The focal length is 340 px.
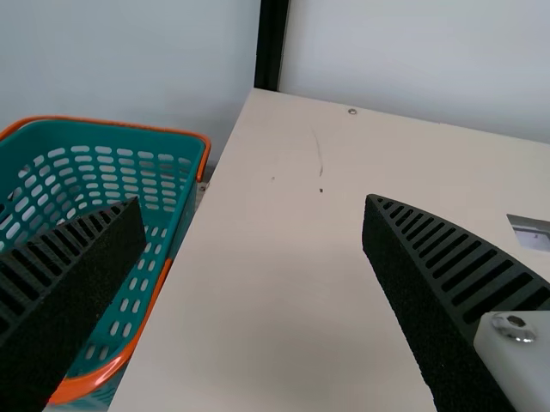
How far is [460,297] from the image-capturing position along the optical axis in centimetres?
7.7

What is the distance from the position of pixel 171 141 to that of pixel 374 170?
292 mm

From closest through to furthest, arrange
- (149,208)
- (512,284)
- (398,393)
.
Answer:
(512,284)
(398,393)
(149,208)

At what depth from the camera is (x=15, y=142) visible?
41.9 centimetres

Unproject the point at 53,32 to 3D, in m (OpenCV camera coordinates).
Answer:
(-0.376, -0.286, 0.563)

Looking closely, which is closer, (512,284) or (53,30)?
(512,284)

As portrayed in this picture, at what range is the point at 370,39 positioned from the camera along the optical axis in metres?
0.534

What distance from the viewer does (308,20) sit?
0.524 metres

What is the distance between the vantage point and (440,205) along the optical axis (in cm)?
41.8

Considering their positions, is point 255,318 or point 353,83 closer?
point 255,318

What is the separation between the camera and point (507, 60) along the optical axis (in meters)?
0.528

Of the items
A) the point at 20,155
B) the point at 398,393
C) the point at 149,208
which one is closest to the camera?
the point at 398,393

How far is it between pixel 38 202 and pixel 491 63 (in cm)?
72.2

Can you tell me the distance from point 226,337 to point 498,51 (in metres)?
0.579

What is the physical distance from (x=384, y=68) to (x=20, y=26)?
2.034 ft

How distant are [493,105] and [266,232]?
497mm

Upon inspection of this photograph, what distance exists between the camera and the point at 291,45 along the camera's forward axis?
0.554 meters

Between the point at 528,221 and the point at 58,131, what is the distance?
63.3 cm

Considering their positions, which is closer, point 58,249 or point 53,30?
point 58,249

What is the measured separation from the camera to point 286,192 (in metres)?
0.401

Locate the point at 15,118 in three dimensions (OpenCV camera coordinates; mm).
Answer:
(-536, -169, 684)

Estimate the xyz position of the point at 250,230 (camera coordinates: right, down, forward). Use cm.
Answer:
(-2.6, 3.1, 35.3)

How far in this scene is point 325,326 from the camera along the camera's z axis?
0.935ft
